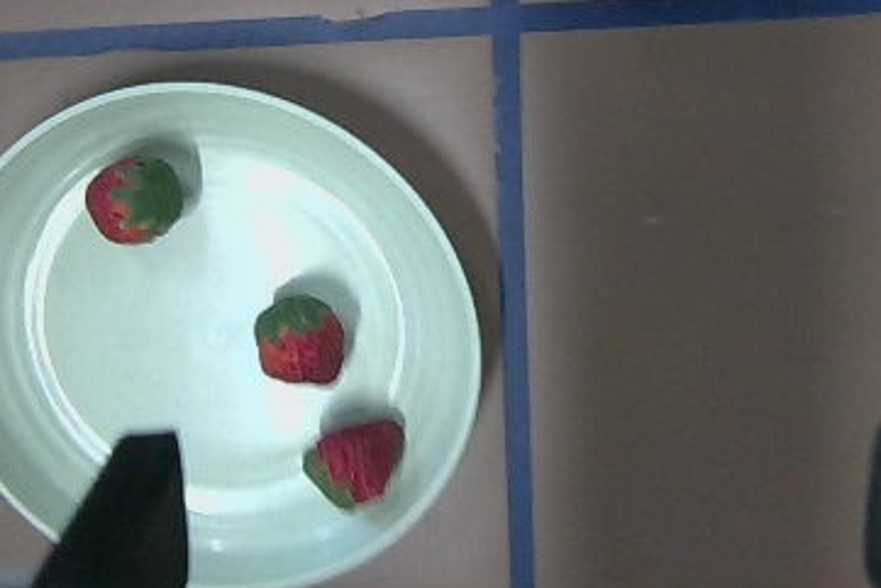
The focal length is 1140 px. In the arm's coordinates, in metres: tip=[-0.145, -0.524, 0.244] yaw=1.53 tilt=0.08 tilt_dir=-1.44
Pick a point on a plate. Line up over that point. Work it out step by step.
Plate: pixel (76, 337)
Going straight down, the gripper lands at: (549, 142)
Offset right in the image ≈ -0.176 m
Offset up in the image ≈ -0.074 m
Image right, in the arm's axes = (cos(yaw), sin(yaw)) = (cos(1.53), sin(1.53)) = (0.041, 0.999)
Image up, in the arm's axes = (-sin(yaw), cos(yaw)) = (-0.999, 0.041)
Move = offset right * image right + offset up * image up = -0.176 * (0.041, 0.999) + (-0.074) * (-0.999, 0.041) = (0.067, -0.179) m
Target = tip + move = (-0.145, -0.524) + (0.067, -0.179) = (-0.078, -0.703) m
Distance to move = sqrt(0.067^2 + (-0.179)^2) = 0.191 m
Lined up to begin with (within 0.02 m)? 0.191 >= 0.02, so no
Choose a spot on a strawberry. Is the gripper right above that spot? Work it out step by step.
Strawberry: pixel (355, 459)
Going straight down, the gripper lands at: (549, 142)
Offset right in the image ≈ -0.068 m
Offset up in the image ≈ -0.109 m
Image right, in the arm's axes = (cos(yaw), sin(yaw)) = (cos(1.53), sin(1.53)) = (0.041, 0.999)
Image up, in the arm's axes = (-sin(yaw), cos(yaw)) = (-0.999, 0.041)
Move = offset right * image right + offset up * image up = -0.068 * (0.041, 0.999) + (-0.109) * (-0.999, 0.041) = (0.106, -0.072) m
Target = tip + move = (-0.145, -0.524) + (0.106, -0.072) = (-0.039, -0.596) m
Distance to move = sqrt(0.106^2 + (-0.072)^2) = 0.128 m
Lined up (within 0.02 m)? 0.128 >= 0.02, so no
